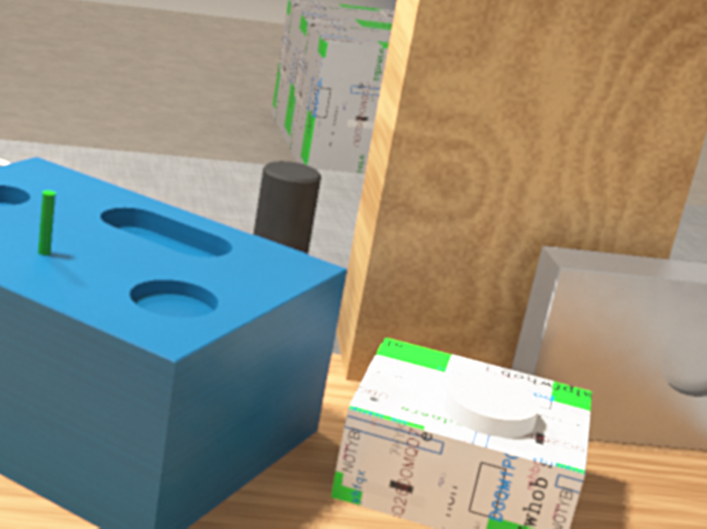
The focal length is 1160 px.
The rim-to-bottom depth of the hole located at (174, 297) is 5 millimetres.
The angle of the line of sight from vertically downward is 69°.
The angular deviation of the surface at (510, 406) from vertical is 90°.
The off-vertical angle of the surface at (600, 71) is 0°.
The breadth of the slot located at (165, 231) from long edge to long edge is 26 millimetres.
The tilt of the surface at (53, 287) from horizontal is 0°.
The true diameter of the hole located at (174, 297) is 30 millimetres.
